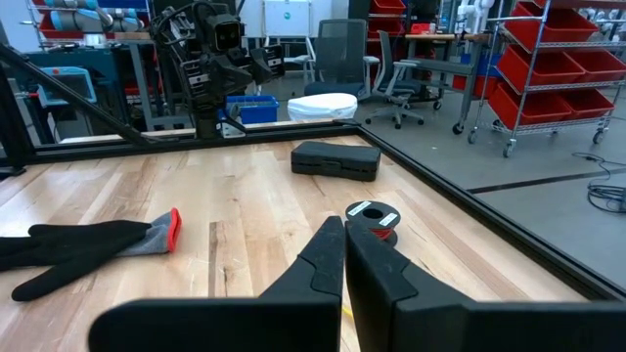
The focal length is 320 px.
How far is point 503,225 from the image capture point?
404mm

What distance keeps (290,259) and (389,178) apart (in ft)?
0.912

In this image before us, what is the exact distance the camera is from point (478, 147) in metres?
3.036

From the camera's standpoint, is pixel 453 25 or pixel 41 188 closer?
pixel 41 188

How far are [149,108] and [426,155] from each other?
2.315 m

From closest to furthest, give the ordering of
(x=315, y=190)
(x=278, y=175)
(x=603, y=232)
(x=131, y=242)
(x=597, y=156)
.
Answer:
1. (x=131, y=242)
2. (x=315, y=190)
3. (x=278, y=175)
4. (x=603, y=232)
5. (x=597, y=156)

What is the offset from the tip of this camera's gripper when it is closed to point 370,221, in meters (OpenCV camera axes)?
(0.055, 0.034, 0.269)

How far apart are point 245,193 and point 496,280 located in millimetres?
369

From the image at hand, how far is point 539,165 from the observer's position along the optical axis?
103.21 inches

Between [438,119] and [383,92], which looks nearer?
[383,92]

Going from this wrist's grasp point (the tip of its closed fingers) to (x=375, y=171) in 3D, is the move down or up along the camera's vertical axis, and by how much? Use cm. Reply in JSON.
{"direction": "up", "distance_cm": 2.9}

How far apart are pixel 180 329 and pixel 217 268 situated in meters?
0.343

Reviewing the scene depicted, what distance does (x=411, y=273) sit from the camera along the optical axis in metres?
0.068

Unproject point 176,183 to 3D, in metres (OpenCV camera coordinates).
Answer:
(-0.245, 0.010, 0.556)

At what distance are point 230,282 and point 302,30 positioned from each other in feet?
15.666

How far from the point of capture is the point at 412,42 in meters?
3.805

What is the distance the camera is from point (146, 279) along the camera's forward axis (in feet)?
1.109

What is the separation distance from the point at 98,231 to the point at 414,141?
122.15 inches

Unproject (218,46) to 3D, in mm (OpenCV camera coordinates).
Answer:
(-160, -218, 522)

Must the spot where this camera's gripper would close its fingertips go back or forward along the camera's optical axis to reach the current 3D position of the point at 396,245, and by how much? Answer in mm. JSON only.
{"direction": "forward", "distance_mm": 281}

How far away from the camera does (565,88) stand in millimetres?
2737

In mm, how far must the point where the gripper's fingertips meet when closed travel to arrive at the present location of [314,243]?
27

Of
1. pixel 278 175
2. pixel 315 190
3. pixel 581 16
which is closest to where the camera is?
pixel 315 190

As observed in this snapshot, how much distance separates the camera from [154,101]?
8.499 ft

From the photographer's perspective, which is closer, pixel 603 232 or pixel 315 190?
pixel 315 190

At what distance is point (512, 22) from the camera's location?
262.8 cm

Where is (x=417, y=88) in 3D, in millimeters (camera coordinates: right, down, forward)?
(1149, -1007, 3550)
